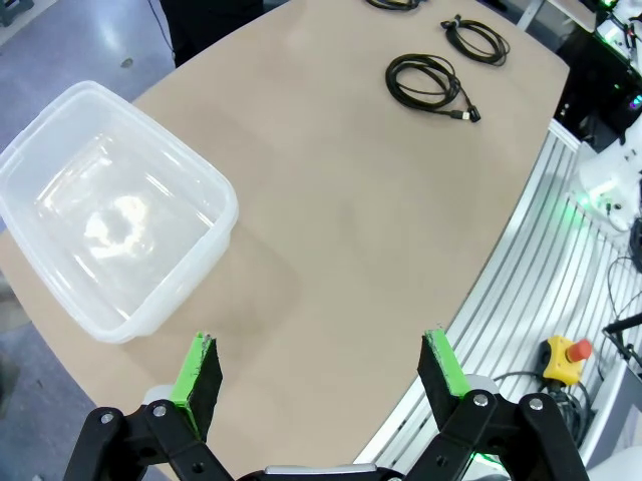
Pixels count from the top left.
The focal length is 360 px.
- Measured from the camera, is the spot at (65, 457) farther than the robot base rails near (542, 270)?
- yes
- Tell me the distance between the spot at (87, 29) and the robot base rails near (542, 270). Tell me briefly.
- The distance is about 2772 millimetres.
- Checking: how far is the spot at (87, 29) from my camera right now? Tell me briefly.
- Somewhere near 1775 millimetres.
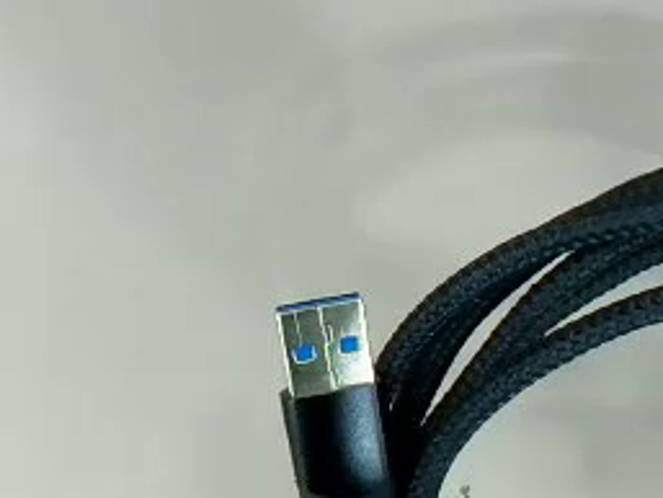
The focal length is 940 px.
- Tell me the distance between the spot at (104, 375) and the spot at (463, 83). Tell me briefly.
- The distance is about 106 millimetres.
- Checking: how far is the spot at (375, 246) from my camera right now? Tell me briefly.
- Somewhere near 195 millimetres.
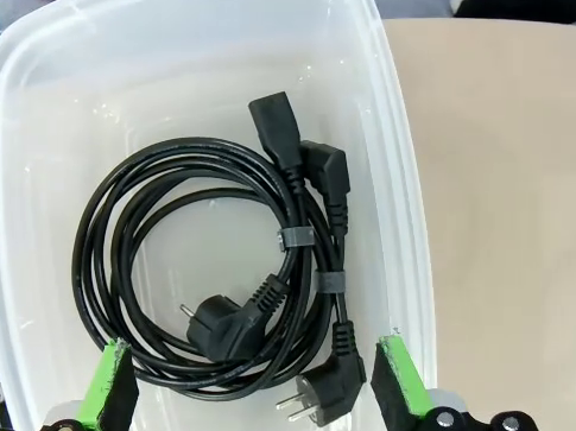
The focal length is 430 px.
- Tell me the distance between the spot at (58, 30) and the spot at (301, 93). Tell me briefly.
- The distance is about 157 millimetres.
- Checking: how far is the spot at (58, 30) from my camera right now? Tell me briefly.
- Somewhere near 195 millimetres.
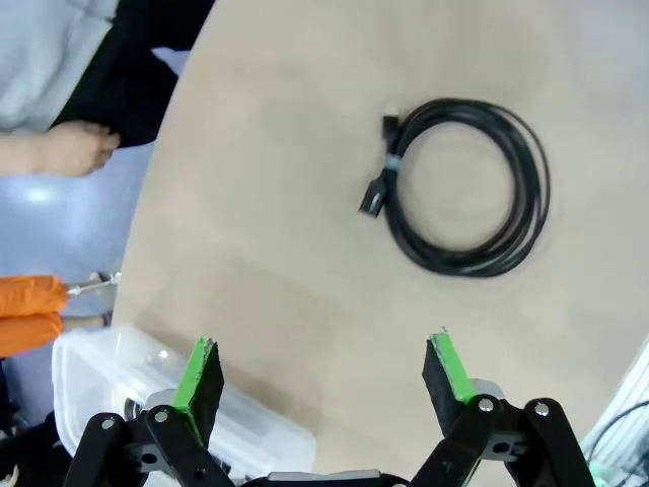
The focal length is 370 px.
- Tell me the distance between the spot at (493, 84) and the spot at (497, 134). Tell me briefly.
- The distance is about 50 millimetres.
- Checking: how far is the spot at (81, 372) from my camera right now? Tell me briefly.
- Somewhere near 379 millimetres.
